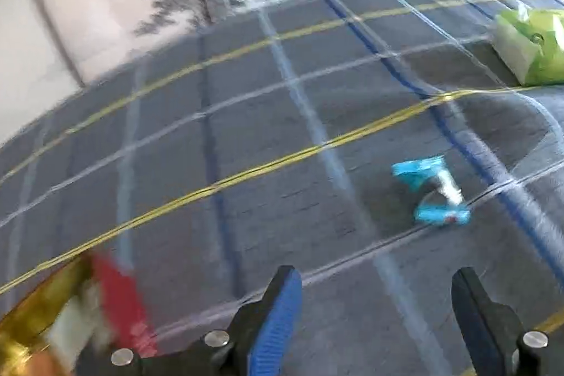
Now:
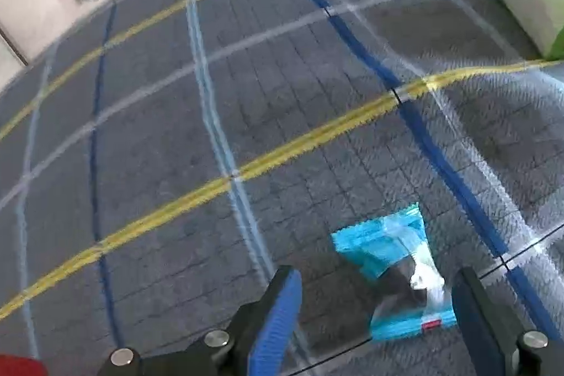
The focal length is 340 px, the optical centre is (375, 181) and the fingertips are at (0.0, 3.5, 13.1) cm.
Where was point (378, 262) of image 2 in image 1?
[419, 177]
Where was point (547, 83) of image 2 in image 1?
[521, 97]
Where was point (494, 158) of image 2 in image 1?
[487, 138]
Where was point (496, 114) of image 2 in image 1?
[487, 114]
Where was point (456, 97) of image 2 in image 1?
[463, 105]
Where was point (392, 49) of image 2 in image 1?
[422, 79]
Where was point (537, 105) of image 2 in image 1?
[513, 109]
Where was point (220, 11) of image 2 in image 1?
[302, 49]
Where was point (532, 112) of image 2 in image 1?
[510, 113]
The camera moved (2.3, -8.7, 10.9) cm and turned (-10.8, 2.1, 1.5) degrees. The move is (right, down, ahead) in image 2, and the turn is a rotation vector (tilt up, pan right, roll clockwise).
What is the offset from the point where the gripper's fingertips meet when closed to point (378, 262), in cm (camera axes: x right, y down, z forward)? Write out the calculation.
In image 1: (419, 177)
Lens distortion: small
Corrected for the turn = (419, 177) rotated by (10.8, -2.1, -1.5) degrees = (406, 111)
Parallax in y = 111 - 262 = -151 px
Pixels from centre = 111 - 181 = -70 px
Depth = (focal length · move down - pixels from centre · move ahead) / parallax = (340 · (-8.7) - (-70) · 10.9) / (-151) = (-2958 - (-763)) / (-151) = -2195 / (-151) = 14.5 cm
Right of the camera = (x - centre x) · depth / focal length = (378 - 375) · 14.5 / 340 = 0.1 cm
Down from the camera = (y - centre y) · depth / focal length = (262 - 181) · 14.5 / 340 = 3.5 cm
Offset = (right, down, depth) - fingertips = (0.1, 3.5, 14.5) - (0.0, 3.5, 13.1) = (0.1, 0.0, 1.4) cm
Would the fingertips close on that exact spot? maybe
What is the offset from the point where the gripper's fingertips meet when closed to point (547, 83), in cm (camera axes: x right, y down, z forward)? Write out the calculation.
In image 1: (521, 97)
Lens distortion: significant, but it mostly cancels in the depth
Corrected for the turn = (521, 97) rotated by (10.8, -2.1, -1.5) degrees = (513, 23)
Parallax in y = 23 - 83 = -60 px
Pixels from centre = 23 - 181 = -158 px
Depth = (focal length · move down - pixels from centre · move ahead) / parallax = (340 · (-8.7) - (-158) · 10.9) / (-60) = (-2958 - (-1722.2)) / (-60) = -1235.8 / (-60) = 20.6 cm
Right of the camera ≈ 11.8 cm
Down from the camera ≈ -6.8 cm
Offset = (right, down, depth) - fingertips = (11.8, -6.8, 20.6) - (0.0, 3.5, 13.1) = (11.8, -10.3, 7.5) cm
Would the fingertips close on that exact spot? no
